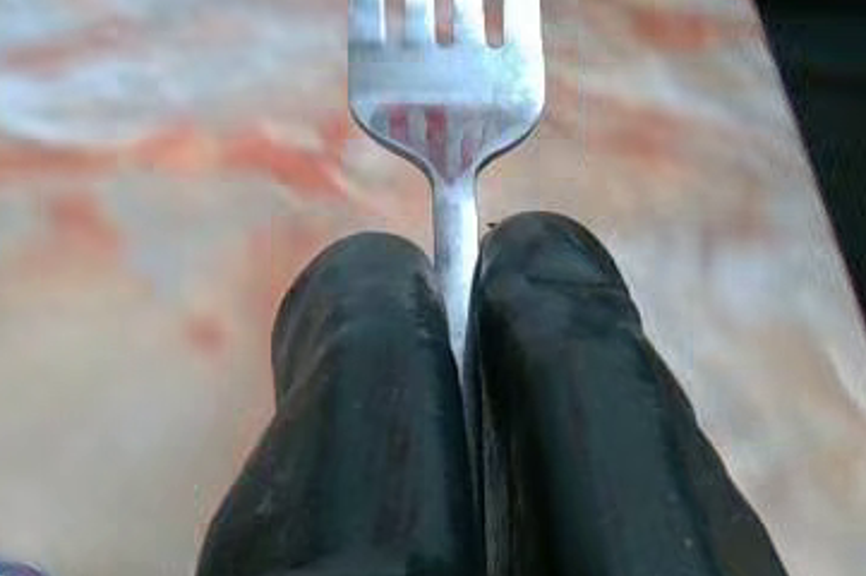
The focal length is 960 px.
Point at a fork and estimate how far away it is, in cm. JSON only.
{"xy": [454, 102], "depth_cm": 10.9}
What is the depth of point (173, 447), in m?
0.220
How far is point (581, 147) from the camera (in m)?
0.339
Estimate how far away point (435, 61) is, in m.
0.110
